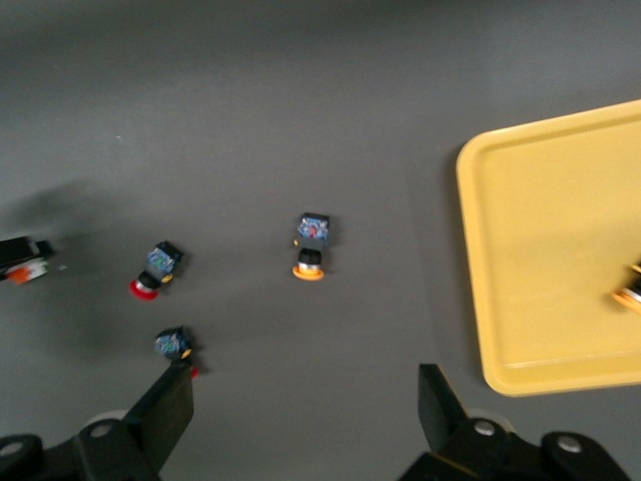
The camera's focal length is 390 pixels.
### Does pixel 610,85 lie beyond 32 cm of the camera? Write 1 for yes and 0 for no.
1

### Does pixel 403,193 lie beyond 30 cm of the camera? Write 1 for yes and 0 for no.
1

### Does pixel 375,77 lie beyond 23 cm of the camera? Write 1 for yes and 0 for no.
1

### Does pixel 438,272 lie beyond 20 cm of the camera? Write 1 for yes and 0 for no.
1

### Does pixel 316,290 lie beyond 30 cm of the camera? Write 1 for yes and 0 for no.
1

